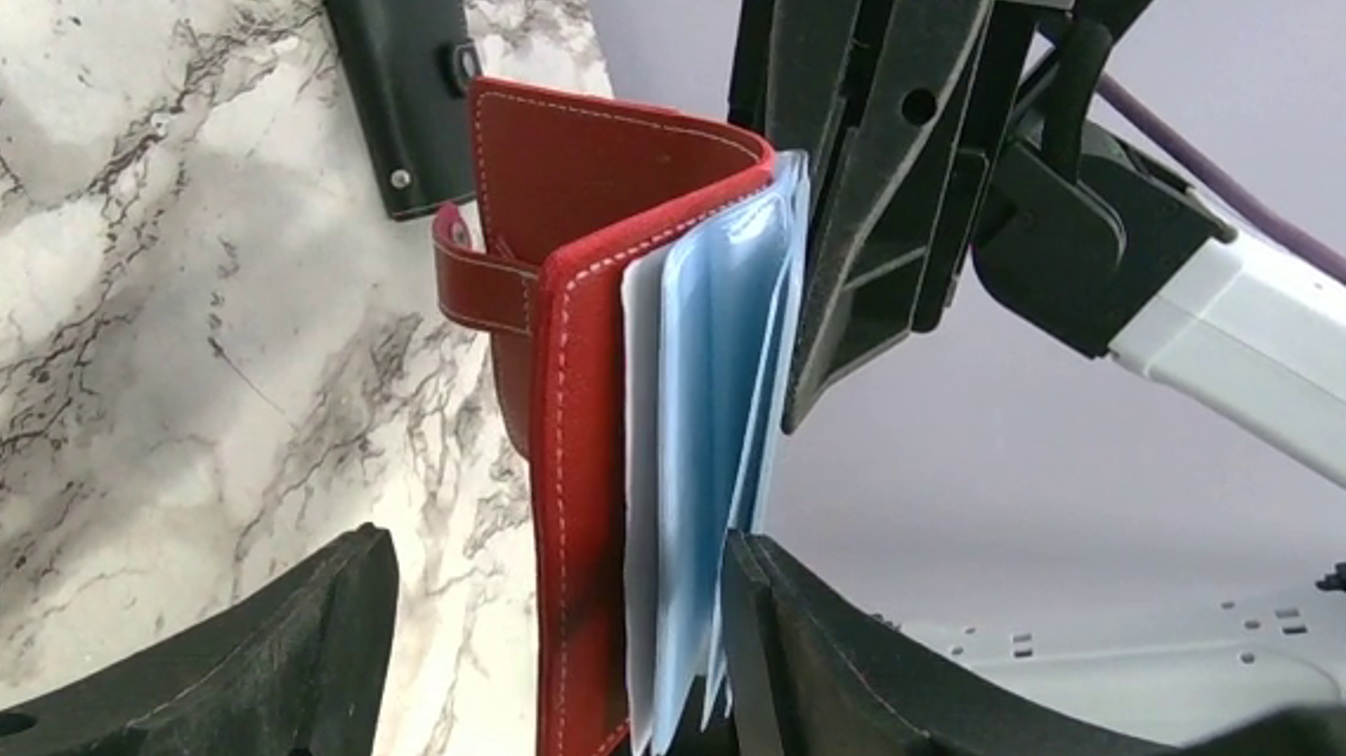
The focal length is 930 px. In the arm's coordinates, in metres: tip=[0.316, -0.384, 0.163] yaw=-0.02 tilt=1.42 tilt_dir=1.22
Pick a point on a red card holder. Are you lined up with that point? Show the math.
Red card holder: pixel (586, 183)
Where the gripper would land if it went straight down: (556, 554)
Gap right in the picture ~ 0.018 m
Gap up in the picture ~ 0.082 m
Picture right, in the arm's axes = (cos(yaw), sin(yaw)) = (cos(-0.02), sin(-0.02)) = (1.000, -0.020)
Picture up, in the arm's axes = (-sin(yaw), cos(yaw)) = (0.020, 1.000)
Move = gap right * picture right + gap up * picture up = 0.018 * (1.000, -0.020) + 0.082 * (0.020, 1.000) = (0.020, 0.082) m
Target = tip + move = (0.316, -0.384) + (0.020, 0.082) = (0.336, -0.302) m
Length of the move = sqrt(0.020**2 + 0.082**2) = 0.084 m
Lined up (within 0.02 m)? 0.084 >= 0.02, so no
